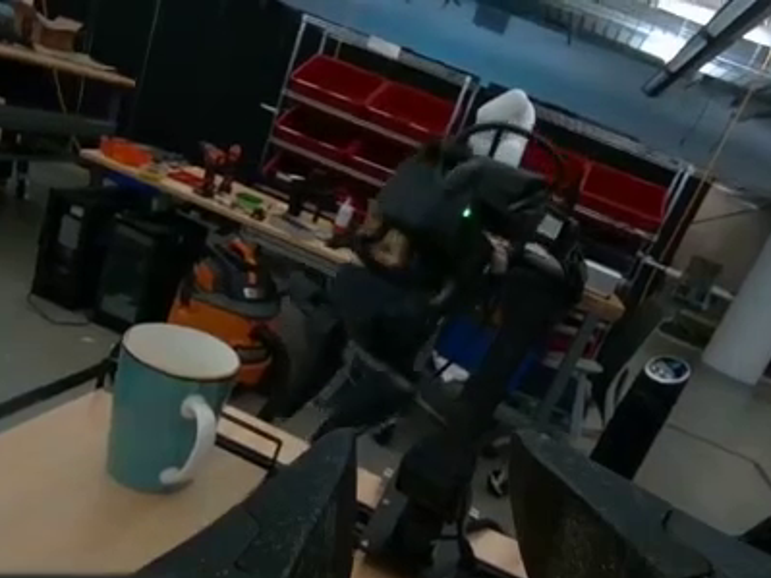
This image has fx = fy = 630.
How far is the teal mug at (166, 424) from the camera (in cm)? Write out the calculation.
True size ≈ 13.9 cm
Edges: (153, 491), (185, 328)
Size in pixels = √((185 − 153)² + (491 − 328)²) = 166 px
Depth = focal length × true size ÷ size in pixels = 630 × 13.9 ÷ 166 = 52.8 cm
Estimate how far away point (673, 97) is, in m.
4.709
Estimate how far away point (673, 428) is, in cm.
447.8
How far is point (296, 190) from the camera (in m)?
3.388
